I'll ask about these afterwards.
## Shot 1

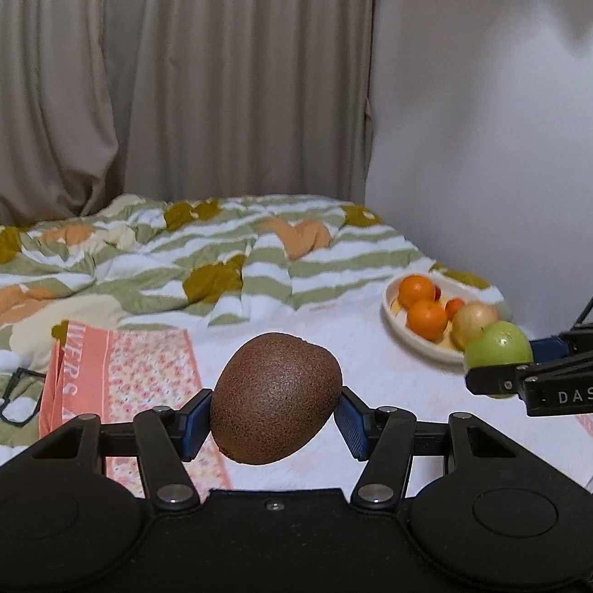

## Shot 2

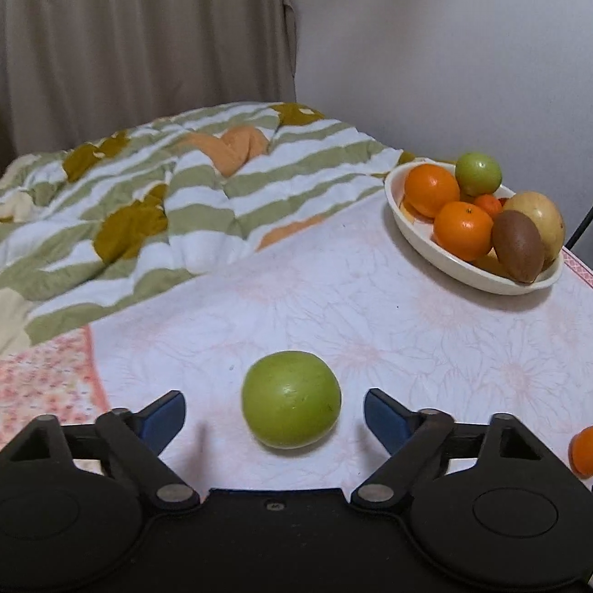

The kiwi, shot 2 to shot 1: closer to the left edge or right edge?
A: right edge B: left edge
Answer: B
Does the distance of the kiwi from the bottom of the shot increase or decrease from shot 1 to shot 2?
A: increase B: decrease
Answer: A
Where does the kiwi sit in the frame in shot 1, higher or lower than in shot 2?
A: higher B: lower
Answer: B
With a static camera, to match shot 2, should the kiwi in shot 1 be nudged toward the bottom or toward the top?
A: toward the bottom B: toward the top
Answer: B
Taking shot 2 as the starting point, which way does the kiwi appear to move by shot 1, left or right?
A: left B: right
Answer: A
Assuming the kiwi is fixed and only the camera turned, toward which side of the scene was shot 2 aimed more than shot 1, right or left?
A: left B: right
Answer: A
